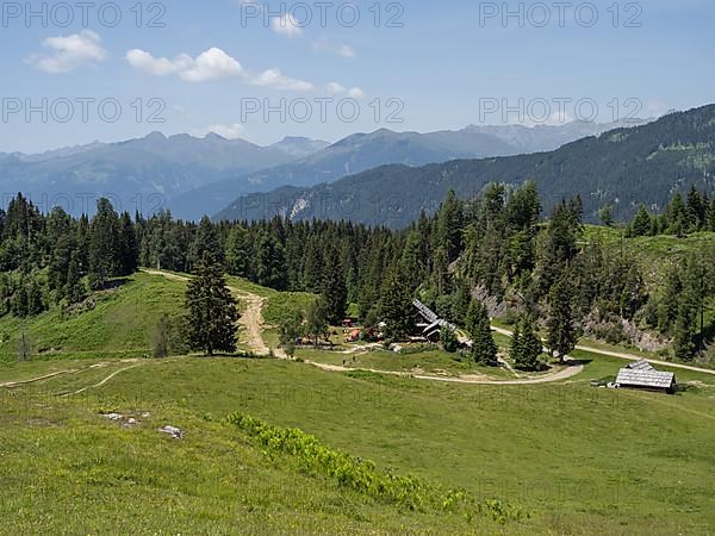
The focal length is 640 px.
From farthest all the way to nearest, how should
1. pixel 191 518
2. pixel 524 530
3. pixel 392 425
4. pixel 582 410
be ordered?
pixel 582 410 → pixel 392 425 → pixel 524 530 → pixel 191 518

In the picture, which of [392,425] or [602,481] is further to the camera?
[392,425]

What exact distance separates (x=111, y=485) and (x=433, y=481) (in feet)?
56.3

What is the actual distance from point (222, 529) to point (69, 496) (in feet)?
18.3

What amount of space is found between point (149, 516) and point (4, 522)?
12.3 feet

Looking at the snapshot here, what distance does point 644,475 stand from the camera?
1614 inches

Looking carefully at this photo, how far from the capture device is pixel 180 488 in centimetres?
2281

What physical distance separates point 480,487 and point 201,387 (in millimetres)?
24985

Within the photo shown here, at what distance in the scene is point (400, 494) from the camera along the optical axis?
27609mm

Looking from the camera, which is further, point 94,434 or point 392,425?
point 392,425

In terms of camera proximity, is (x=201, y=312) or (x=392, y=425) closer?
(x=392, y=425)

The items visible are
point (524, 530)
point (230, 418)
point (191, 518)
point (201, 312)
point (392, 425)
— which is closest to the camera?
point (191, 518)

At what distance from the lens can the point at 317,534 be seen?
1878cm

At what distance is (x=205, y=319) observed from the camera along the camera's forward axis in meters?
70.1

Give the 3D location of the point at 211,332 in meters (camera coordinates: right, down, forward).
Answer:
(-16.04, 7.14, 70.06)

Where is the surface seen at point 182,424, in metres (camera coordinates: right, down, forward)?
(-9.09, 8.16, 33.19)

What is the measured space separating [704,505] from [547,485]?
8.55m

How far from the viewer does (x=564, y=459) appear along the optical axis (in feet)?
144

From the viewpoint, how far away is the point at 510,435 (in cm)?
4812

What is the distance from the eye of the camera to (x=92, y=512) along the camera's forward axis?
18.4 m

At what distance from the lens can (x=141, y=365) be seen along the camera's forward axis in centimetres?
5650

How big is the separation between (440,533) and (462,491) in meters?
9.88

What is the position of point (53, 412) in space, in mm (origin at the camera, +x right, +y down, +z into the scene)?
(-16284, 7744, 34094)
